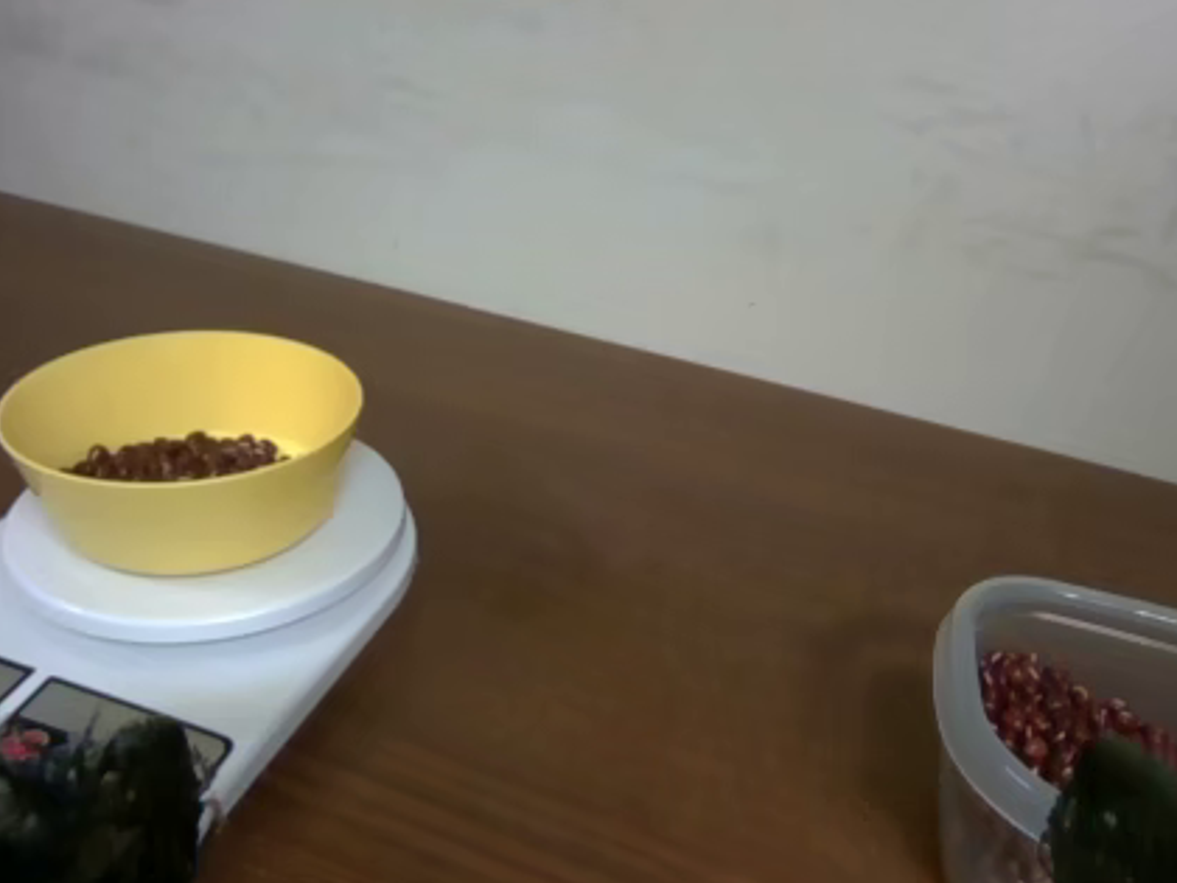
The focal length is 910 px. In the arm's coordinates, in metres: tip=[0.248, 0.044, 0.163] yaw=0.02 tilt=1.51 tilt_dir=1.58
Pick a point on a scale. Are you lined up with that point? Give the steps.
Scale: at (51, 646)
Where the gripper would land if lowered straight down: below the picture
Error right in the picture ~ -0.175 m
Error up in the picture ~ 0.162 m
Picture right, in the arm's axes = (cos(yaw), sin(yaw)) = (cos(0.02), sin(0.02)) = (1.000, 0.020)
Picture up, in the arm's axes = (-sin(yaw), cos(yaw)) = (-0.020, 1.000)
Move = error right * picture right + error up * picture up = -0.175 * (1.000, 0.020) + 0.162 * (-0.020, 1.000) = (-0.178, 0.159) m
New position = tip + move = (0.248, 0.044) + (-0.178, 0.159) = (0.070, 0.203) m
Distance to move = sqrt((-0.178)**2 + 0.159**2) = 0.239 m
Lined up (within 0.02 m)? 0.239 >= 0.02, so no
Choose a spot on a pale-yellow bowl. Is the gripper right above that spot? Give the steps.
Pale-yellow bowl: at (219, 382)
Where the gripper would land if lowered straight down: below the picture
Error right in the picture ~ -0.164 m
Error up in the picture ~ 0.275 m
Picture right, in the arm's axes = (cos(yaw), sin(yaw)) = (cos(0.02), sin(0.02)) = (1.000, 0.020)
Picture up, in the arm's axes = (-sin(yaw), cos(yaw)) = (-0.020, 1.000)
Move = error right * picture right + error up * picture up = -0.164 * (1.000, 0.020) + 0.275 * (-0.020, 1.000) = (-0.170, 0.272) m
New position = tip + move = (0.248, 0.044) + (-0.170, 0.272) = (0.078, 0.316) m
Distance to move = sqrt((-0.170)**2 + 0.272**2) = 0.321 m
Lined up (within 0.02 m)? 0.321 >= 0.02, so no
